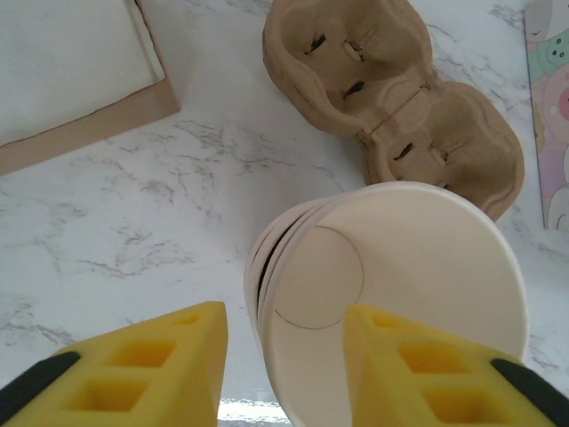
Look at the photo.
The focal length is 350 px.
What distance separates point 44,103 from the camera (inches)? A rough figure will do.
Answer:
9 in.
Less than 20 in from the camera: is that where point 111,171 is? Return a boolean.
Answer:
True
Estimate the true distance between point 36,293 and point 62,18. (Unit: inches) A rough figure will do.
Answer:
8 in.
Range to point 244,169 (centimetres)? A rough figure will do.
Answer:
28 cm.
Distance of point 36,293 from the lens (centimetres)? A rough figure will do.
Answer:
25 cm.
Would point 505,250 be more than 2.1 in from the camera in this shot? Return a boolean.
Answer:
True
